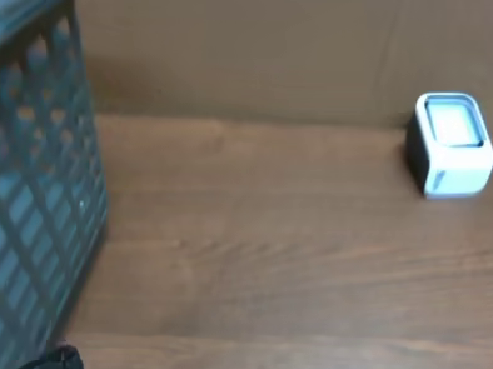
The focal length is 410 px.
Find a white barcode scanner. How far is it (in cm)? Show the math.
Pixel: (449, 144)
Edge pixels: (446, 93), (453, 196)
Apparent span = √((453 − 446)² + (196 − 93)²) = 103 px
Actual span ≈ 14.3 cm
Depth = focal length × actual span ÷ apparent span = 410 × 14.3 ÷ 103 = 56.9 cm
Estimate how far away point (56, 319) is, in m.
0.340
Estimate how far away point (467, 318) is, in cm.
42.5
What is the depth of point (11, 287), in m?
0.264
